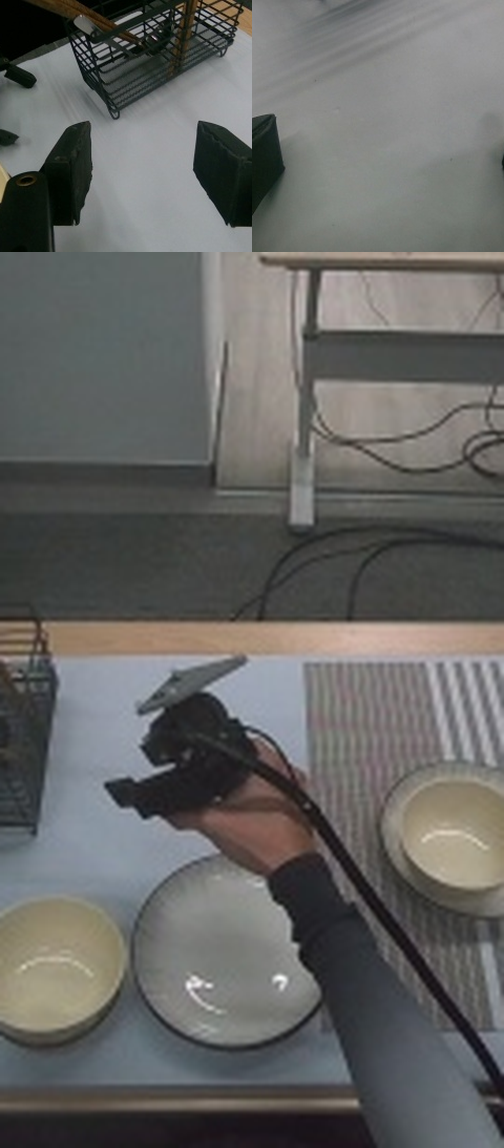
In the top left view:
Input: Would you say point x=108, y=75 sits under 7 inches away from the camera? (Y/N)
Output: N
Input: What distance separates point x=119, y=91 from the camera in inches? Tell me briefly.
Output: Point x=119, y=91 is at a depth of 12.5 inches.
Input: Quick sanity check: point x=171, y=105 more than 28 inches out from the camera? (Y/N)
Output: N
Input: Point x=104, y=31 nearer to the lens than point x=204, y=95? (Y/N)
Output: Y
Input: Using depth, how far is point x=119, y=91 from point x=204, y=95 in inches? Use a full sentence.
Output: Measured in 3D, the distance from point x=119, y=91 to point x=204, y=95 is 4.5 inches.
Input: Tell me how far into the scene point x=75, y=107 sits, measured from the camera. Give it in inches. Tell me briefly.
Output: The picture puts point x=75, y=107 at a depth of 12.4 inches.
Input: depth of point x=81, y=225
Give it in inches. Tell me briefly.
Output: By my estimate, point x=81, y=225 is 9.1 inches from the camera.
